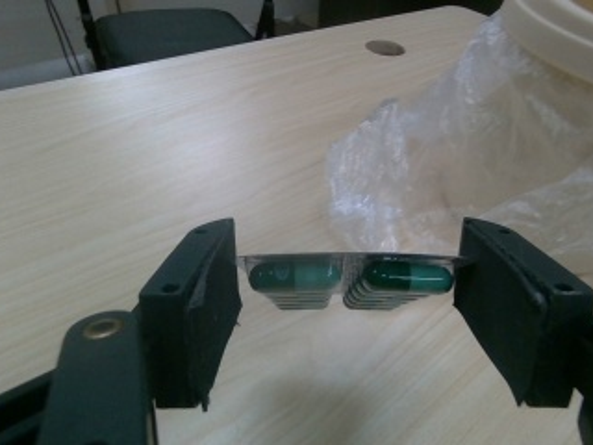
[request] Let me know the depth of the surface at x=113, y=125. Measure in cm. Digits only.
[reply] 34
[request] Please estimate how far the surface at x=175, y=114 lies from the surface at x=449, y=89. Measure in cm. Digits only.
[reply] 23
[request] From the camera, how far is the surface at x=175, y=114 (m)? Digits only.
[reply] 0.35
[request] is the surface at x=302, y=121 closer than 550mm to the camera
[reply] yes
